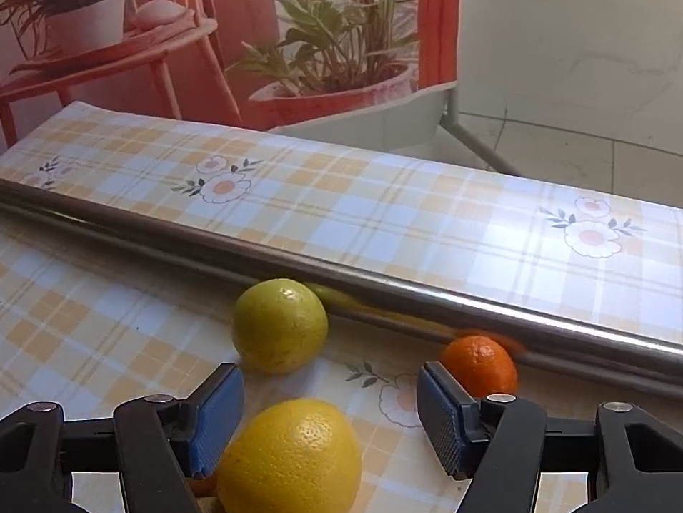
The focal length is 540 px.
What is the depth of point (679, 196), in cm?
106.0
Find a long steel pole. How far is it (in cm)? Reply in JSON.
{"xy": [555, 343], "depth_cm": 23.7}
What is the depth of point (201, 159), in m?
0.446
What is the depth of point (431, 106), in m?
1.165
